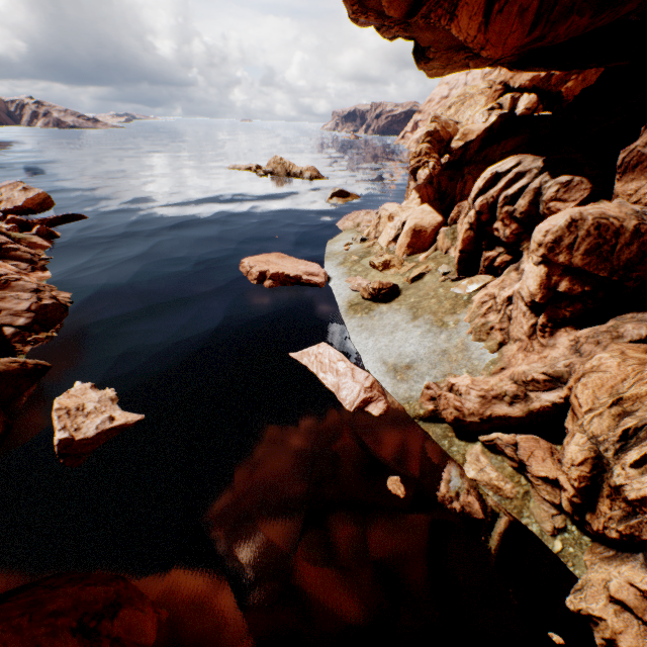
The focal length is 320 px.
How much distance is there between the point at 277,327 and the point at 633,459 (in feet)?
36.3

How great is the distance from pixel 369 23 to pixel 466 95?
6948cm

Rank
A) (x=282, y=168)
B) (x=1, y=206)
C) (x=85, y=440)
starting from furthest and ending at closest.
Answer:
(x=282, y=168)
(x=1, y=206)
(x=85, y=440)

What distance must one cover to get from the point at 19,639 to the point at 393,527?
21.5 feet

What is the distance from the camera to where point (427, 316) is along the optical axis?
484 inches

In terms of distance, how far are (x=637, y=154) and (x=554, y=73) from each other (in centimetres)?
4758

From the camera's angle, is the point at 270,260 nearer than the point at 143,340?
No

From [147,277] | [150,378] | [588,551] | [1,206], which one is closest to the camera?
[588,551]

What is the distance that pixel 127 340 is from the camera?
1249 cm

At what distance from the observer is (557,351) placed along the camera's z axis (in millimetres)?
7574

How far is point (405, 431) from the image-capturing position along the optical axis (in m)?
9.34

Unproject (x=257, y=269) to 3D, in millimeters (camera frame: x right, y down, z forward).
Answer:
(-3505, -2863, 17125)

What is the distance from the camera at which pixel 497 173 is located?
11289 millimetres

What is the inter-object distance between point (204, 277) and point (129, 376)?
26.1ft

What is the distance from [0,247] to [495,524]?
928 inches

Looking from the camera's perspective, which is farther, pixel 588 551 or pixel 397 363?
pixel 397 363

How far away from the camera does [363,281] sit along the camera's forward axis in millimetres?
16234

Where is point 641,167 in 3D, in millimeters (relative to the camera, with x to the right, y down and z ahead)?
(7064, -3470, 7188)

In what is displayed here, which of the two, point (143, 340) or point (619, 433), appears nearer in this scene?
point (619, 433)

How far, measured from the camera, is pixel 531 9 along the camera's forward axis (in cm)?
1255

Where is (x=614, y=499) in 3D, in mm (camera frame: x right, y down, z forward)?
(5015, 3044, 5582)

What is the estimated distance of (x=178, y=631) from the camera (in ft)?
18.2

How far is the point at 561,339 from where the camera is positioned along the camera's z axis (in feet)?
25.0
